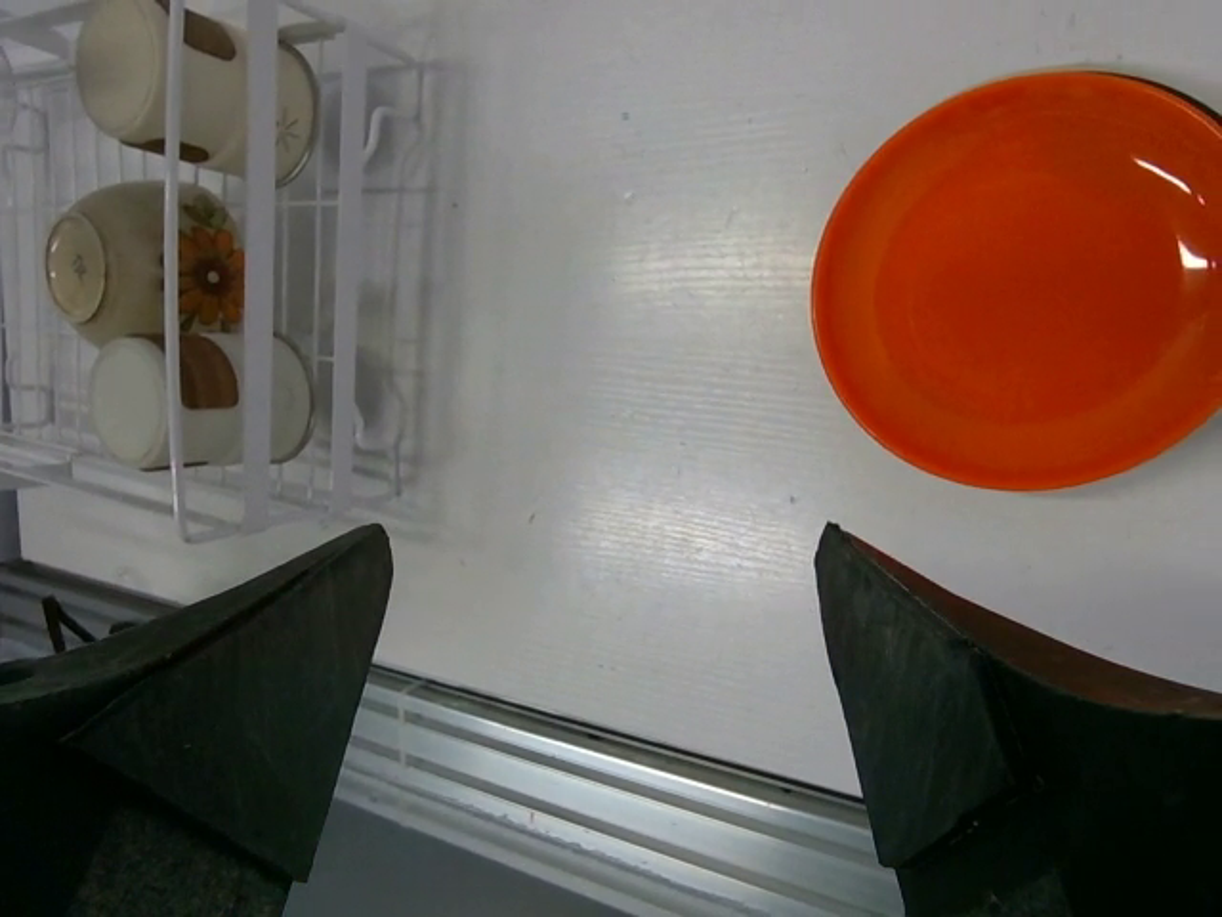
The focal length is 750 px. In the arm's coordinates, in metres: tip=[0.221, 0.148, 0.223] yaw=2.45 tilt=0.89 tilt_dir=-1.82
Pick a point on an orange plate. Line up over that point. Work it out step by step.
Orange plate: at (1016, 287)
Where the gripper would land: (840, 456)
Error right in the picture ≈ 0.068 m
Error up in the picture ≈ 0.070 m
Picture right, in the arm's axes = (cos(yaw), sin(yaw)) = (cos(2.45), sin(2.45)) = (-0.770, 0.638)
Picture up, in the arm's axes = (-sin(yaw), cos(yaw)) = (-0.638, -0.770)
Move = error right × picture right + error up × picture up = 0.068 × (-0.770, 0.638) + 0.070 × (-0.638, -0.770) = (-0.097, -0.011) m
Goal = tip + move = (0.221, 0.148) + (-0.097, -0.011) = (0.124, 0.137) m
Length of the move = √((-0.097)² + (-0.011)²) = 0.098 m
Already lined up (within 0.02 m)? 0.098 ≥ 0.02, so no
